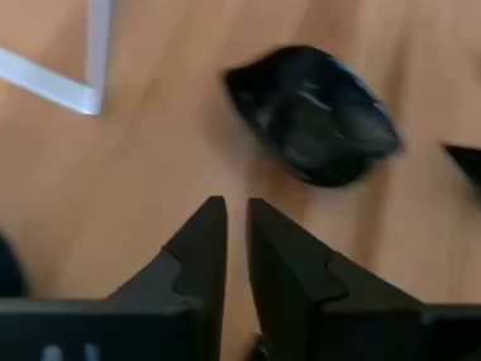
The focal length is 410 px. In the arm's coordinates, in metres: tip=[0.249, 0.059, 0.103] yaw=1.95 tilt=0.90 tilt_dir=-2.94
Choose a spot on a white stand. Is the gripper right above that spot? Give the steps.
White stand: at (77, 95)
Going straight down, the gripper lands at: (178, 295)
Offset right in the image ≈ -0.063 m
Offset up in the image ≈ 0.102 m
Image right, in the arm's axes = (cos(yaw), sin(yaw)) = (cos(1.95), sin(1.95)) = (-0.370, 0.929)
Image up, in the arm's axes = (-sin(yaw), cos(yaw)) = (-0.929, -0.370)
Move = offset right × image right + offset up × image up = -0.063 × (-0.370, 0.929) + 0.102 × (-0.929, -0.370) = (-0.071, -0.096) m
Target = tip + move = (0.249, 0.059) + (-0.071, -0.096) = (0.178, -0.037) m
Length of the move = √((-0.071)² + (-0.096)²) = 0.119 m
Lined up (within 0.02 m)? 0.119 ≥ 0.02, so no
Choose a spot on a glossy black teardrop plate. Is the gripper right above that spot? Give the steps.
Glossy black teardrop plate: at (310, 110)
Going straight down, the gripper lands at: (178, 295)
Offset right in the image ≈ 0.067 m
Offset up in the image ≈ 0.099 m
Image right, in the arm's axes = (cos(yaw), sin(yaw)) = (cos(1.95), sin(1.95)) = (-0.370, 0.929)
Image up, in the arm's axes = (-sin(yaw), cos(yaw)) = (-0.929, -0.370)
Move = offset right × image right + offset up × image up = 0.067 × (-0.370, 0.929) + 0.099 × (-0.929, -0.370) = (-0.117, 0.026) m
Target = tip + move = (0.249, 0.059) + (-0.117, 0.026) = (0.132, 0.085) m
Length of the move = √((-0.117)² + 0.026²) = 0.120 m
Lined up (within 0.02 m)? 0.120 ≥ 0.02, so no
